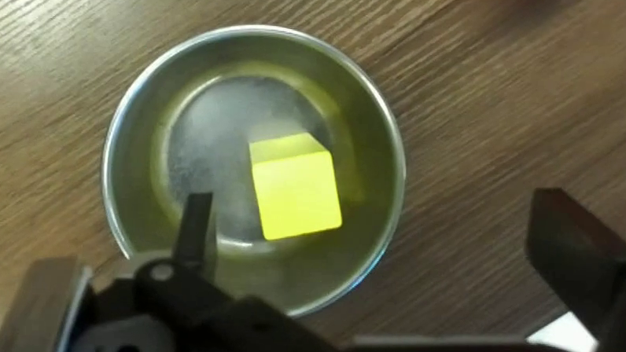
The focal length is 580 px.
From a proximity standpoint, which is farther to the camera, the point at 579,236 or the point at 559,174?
the point at 559,174

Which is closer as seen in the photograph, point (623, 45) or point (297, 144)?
point (297, 144)

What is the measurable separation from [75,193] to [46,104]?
0.145ft

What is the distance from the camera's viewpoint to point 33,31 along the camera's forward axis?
0.253 meters

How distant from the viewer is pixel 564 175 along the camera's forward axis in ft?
0.963

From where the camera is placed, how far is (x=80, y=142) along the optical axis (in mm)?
265

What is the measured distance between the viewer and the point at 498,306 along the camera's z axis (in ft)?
0.993

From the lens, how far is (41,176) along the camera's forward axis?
266 millimetres

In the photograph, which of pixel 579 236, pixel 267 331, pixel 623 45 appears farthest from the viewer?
pixel 623 45

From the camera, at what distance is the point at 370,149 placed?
26.0cm

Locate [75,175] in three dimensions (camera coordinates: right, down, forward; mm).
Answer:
(-113, 0, 267)

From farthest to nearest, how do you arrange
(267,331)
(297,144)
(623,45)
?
(623,45) > (297,144) > (267,331)

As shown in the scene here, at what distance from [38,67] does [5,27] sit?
23 mm

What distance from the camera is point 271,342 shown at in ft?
0.290

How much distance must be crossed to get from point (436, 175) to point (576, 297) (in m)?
0.144

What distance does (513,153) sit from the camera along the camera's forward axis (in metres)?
0.289

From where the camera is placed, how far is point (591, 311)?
139 millimetres

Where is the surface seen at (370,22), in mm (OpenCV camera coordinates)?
(27, -72, 269)

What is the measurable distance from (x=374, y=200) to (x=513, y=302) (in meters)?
0.100

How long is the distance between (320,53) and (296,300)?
10.7 centimetres

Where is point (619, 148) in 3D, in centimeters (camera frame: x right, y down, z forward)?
(15.0, -1.4, 29.4)

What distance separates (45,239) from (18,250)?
0.014 metres

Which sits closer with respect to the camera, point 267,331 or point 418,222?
point 267,331
